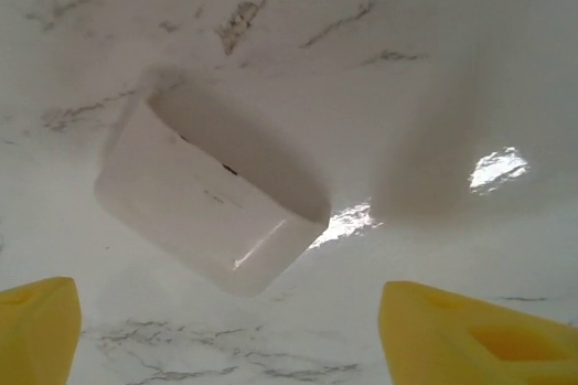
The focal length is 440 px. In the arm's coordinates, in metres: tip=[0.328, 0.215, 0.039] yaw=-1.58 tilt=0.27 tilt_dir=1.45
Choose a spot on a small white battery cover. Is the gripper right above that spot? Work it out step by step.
Small white battery cover: pixel (211, 196)
Going straight down, the gripper lands at: (257, 229)
Offset right in the image ≈ -0.013 m
Offset up in the image ≈ 0.008 m
Image right, in the arm's axes = (cos(yaw), sin(yaw)) = (cos(-1.58), sin(-1.58)) = (-0.009, -1.000)
Image up, in the arm's axes = (-sin(yaw), cos(yaw)) = (1.000, -0.009)
Move = offset right × image right + offset up × image up = -0.013 × (-0.009, -1.000) + 0.008 × (1.000, -0.009) = (0.008, 0.013) m
Goal = tip + move = (0.328, 0.215) + (0.008, 0.013) = (0.336, 0.228) m
Length of the move = √(0.008² + 0.013²) = 0.015 m
Lined up (within 0.02 m)? 0.015 < 0.02, so yes
